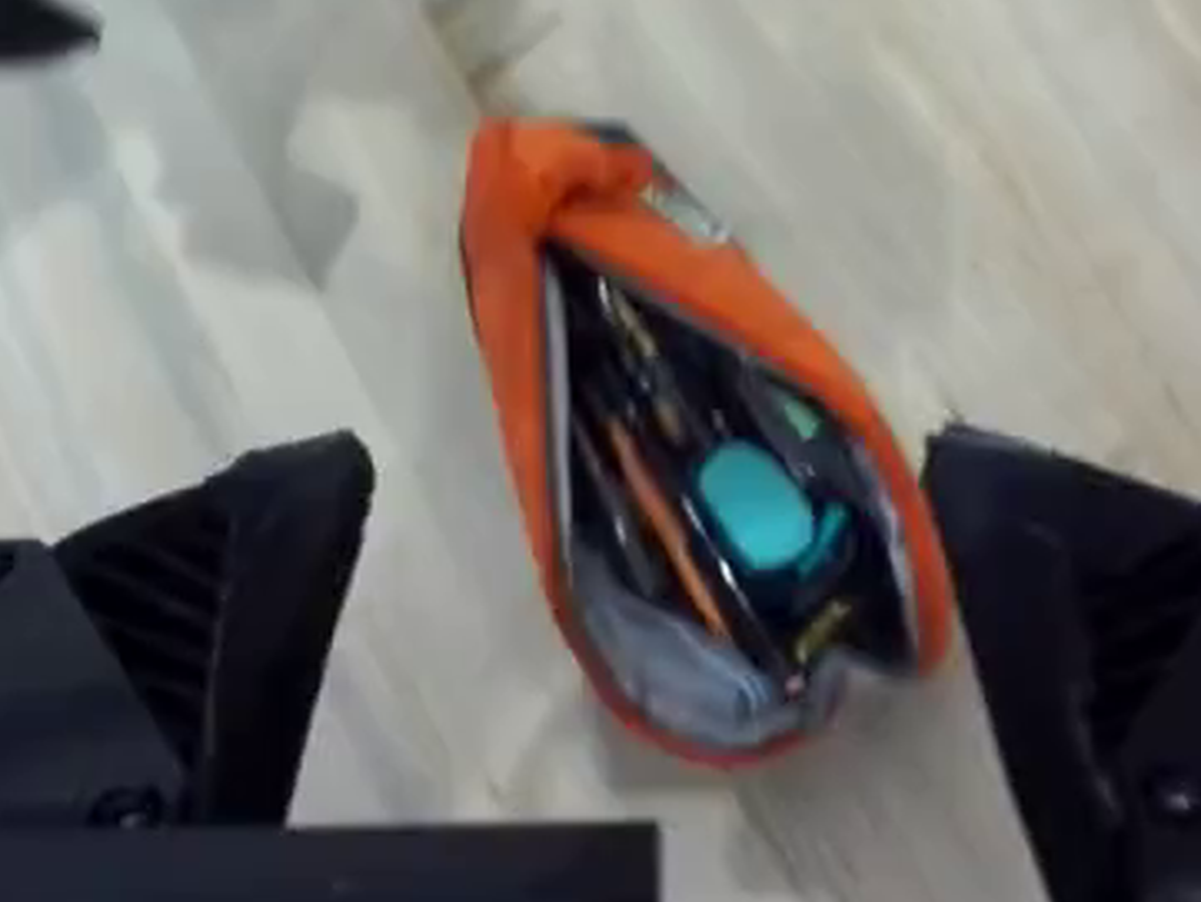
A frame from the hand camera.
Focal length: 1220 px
The bag has a width of 10.1 cm.
The longest visible dimension of the bag is 21.9 cm.
The bag lies at roughly 39.7 cm from the camera.
